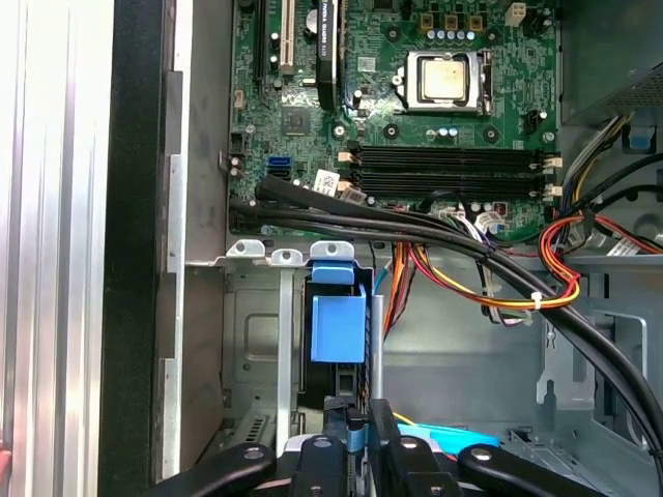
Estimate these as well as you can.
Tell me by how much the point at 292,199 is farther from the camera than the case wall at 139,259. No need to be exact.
10 cm
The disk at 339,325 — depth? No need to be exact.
16 cm
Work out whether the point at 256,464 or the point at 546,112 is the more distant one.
the point at 546,112
